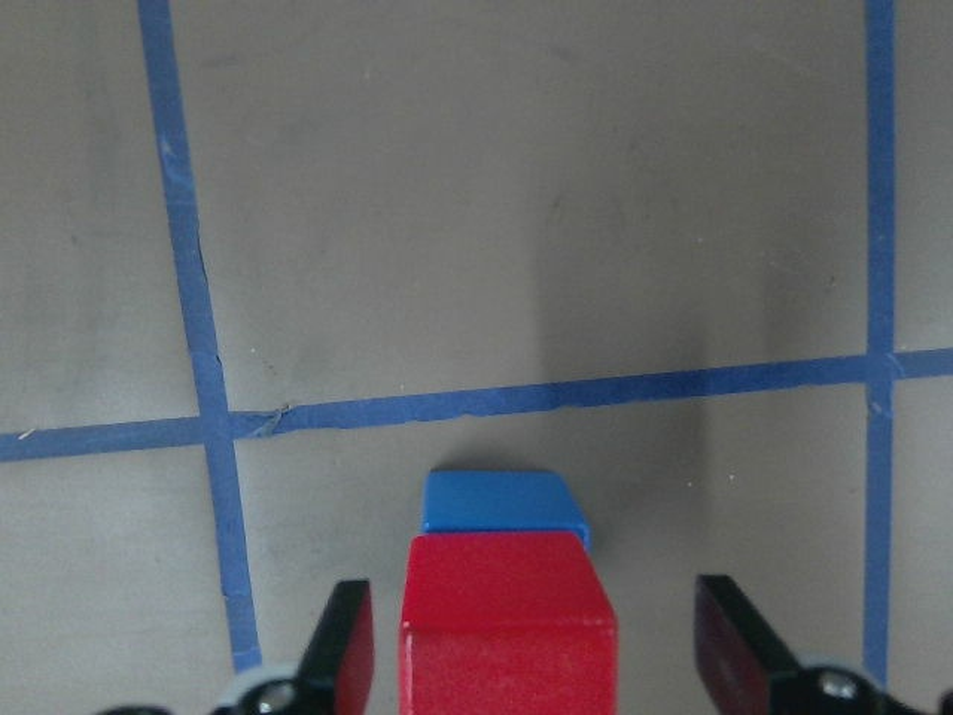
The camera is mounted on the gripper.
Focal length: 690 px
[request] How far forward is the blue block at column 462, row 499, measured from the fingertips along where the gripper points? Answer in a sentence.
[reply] In the gripper's forward direction, the gap from the tips to the blue block at column 462, row 499 measures 6 centimetres.
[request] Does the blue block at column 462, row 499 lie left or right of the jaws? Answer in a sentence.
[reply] To center on the blue block at column 462, row 499, the arm must translate left.
